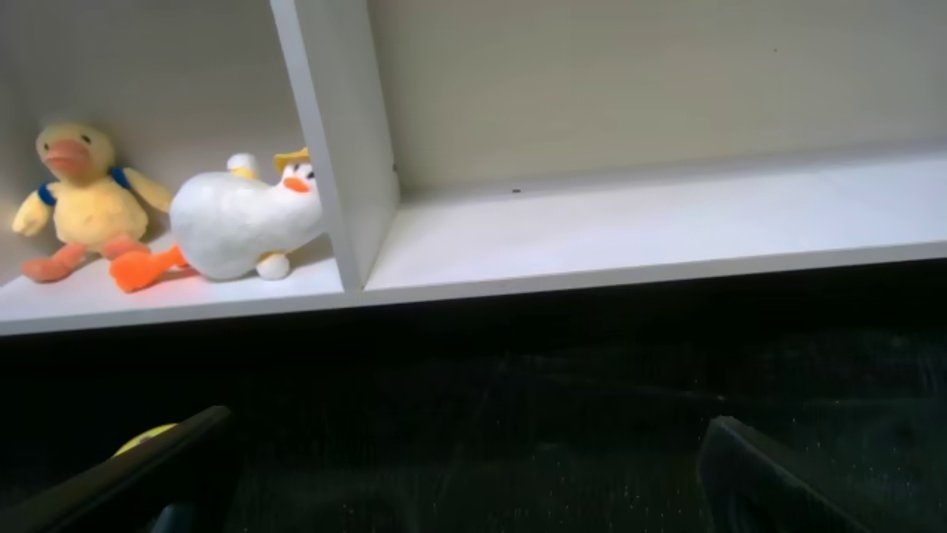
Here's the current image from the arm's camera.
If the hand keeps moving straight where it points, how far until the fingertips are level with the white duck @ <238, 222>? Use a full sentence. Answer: Looking down the gripper's axis, the fingertips are behind the white duck @ <238, 222> by 21.9 centimeters.
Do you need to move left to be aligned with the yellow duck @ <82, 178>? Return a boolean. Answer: True
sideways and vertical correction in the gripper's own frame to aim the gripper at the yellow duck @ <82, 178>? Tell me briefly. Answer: You'd move 32.7 centimeters left and 4.7 centimeters down.
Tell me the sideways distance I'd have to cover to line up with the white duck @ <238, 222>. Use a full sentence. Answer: Seen from the wrist camera, the white duck @ <238, 222> is offset from the fingertips by 15.7 centimeters left.
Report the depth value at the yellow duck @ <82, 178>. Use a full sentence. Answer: From the viewpoint of this photo, the yellow duck @ <82, 178> is 39.6 centimeters away.
